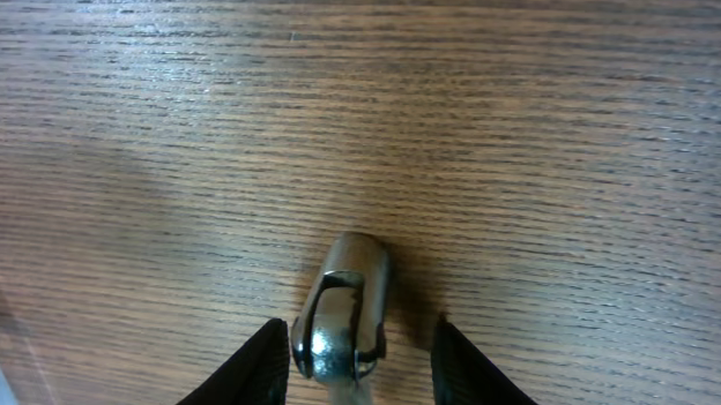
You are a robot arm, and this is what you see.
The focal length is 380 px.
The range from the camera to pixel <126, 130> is 0.091 metres.
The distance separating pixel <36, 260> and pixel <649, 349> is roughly 0.169 metres.
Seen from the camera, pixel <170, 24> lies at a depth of 0.080 metres.
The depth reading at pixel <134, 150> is 0.092 metres.
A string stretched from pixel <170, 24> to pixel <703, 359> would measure 0.145 metres.
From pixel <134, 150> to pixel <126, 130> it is 0.005 metres.
